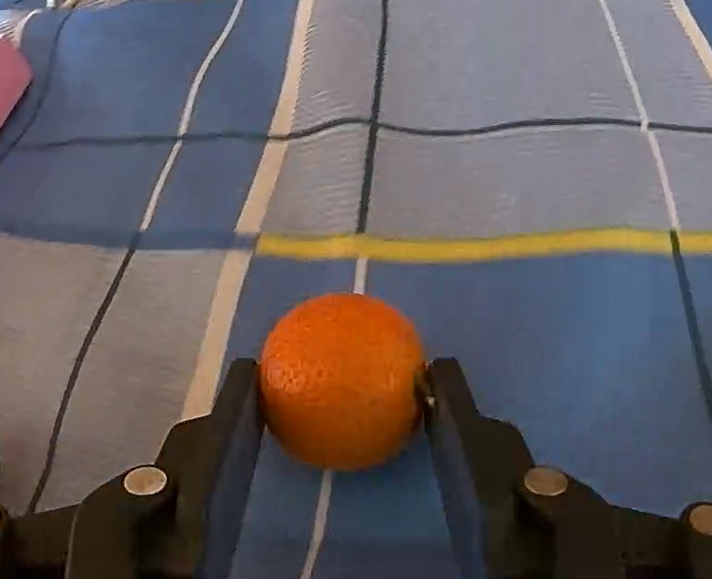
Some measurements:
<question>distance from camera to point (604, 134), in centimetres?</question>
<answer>16.9</answer>
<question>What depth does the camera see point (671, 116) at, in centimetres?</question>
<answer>16.8</answer>
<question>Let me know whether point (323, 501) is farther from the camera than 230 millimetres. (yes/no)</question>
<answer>No.</answer>
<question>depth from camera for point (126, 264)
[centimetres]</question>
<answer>17.5</answer>
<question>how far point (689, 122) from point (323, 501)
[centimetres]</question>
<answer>16.7</answer>
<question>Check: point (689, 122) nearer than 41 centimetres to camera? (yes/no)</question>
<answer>Yes.</answer>
